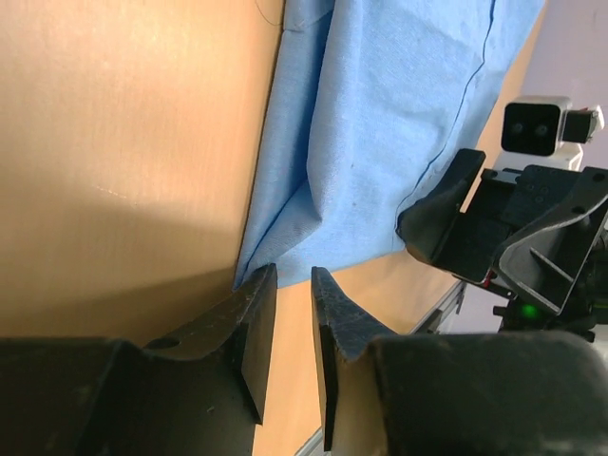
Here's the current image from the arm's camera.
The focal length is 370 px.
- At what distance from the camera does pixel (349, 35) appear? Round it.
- 0.12 meters
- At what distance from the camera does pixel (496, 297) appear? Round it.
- 0.74 meters
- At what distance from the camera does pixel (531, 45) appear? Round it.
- 0.59 meters
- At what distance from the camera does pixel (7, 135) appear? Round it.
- 0.07 meters
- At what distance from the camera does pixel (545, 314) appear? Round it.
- 0.33 meters
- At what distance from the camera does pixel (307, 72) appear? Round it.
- 0.13 meters
